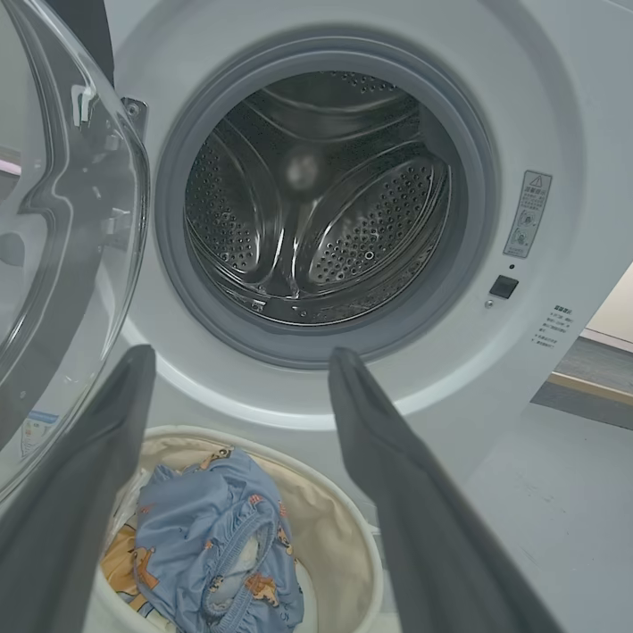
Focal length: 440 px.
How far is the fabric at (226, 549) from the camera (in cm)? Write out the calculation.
Real span ≈ 16.3 cm
Edge pixels: (135, 567), (289, 538)
Span in the image = √((289 - 135)² + (567 - 538)²) = 157 px
Depth = focal length × real span / span in the image = 440 × 16.3 / 157 = 45.7 cm
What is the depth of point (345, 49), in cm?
37.5
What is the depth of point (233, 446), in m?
0.554
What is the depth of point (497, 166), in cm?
41.4
